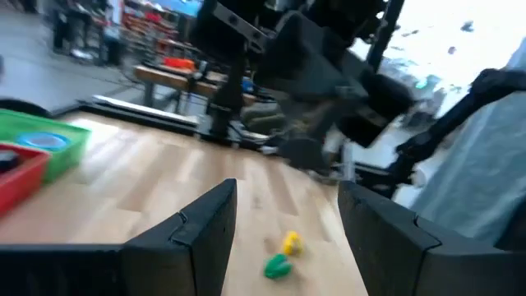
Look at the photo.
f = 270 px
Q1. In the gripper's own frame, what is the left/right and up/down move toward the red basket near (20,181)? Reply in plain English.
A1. In the end effector's frame, pointing the fingers straight at the red basket near (20,181) calls for a shift of 12.1 inches to the left and 3.5 inches down.

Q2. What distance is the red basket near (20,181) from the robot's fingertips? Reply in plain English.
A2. The Euclidean distance from the gripper fingertips to the red basket near (20,181) is 14.7 inches.

